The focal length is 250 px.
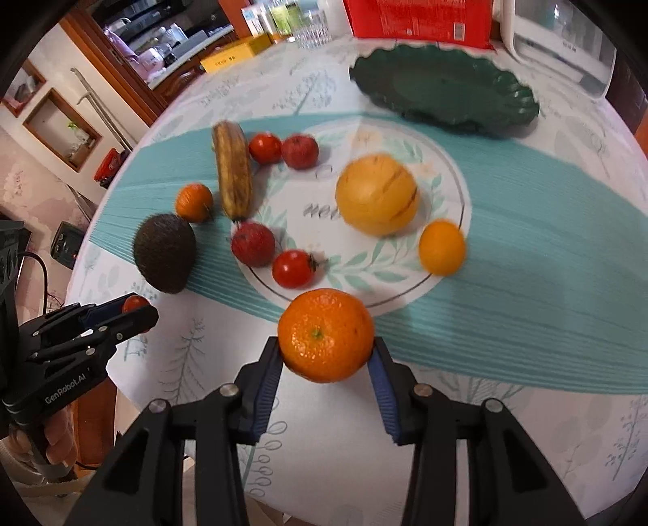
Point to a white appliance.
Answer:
(563, 36)

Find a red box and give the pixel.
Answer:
[417,18]

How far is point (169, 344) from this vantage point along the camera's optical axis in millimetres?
187

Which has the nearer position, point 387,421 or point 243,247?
point 387,421

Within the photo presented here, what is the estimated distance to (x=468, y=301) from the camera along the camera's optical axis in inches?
5.59

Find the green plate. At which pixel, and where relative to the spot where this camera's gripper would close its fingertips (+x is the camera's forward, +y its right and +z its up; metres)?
(445,91), offset (0.074, 0.141, 0.257)

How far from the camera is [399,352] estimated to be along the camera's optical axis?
144 mm

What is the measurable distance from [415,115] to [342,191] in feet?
0.459

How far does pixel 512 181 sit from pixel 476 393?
0.175 m

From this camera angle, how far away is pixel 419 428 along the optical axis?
0.060 meters

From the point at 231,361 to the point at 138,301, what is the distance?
0.296ft

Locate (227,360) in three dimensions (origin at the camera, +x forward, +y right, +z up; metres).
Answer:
(0.169, -0.073, -0.062)

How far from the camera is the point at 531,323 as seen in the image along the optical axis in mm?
124

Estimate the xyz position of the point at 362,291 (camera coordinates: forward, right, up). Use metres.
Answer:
(0.162, 0.025, -0.009)

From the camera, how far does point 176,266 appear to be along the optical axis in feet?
0.562

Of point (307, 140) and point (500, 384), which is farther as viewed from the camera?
point (307, 140)

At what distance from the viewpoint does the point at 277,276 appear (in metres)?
0.160

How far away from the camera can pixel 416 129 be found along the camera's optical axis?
0.199 m

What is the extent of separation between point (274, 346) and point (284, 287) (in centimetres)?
6.3

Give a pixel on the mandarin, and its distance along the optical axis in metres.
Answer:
[326,336], 0.098 metres

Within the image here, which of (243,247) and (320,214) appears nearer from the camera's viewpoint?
(243,247)

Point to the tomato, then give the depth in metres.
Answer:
[135,302], 0.152 metres
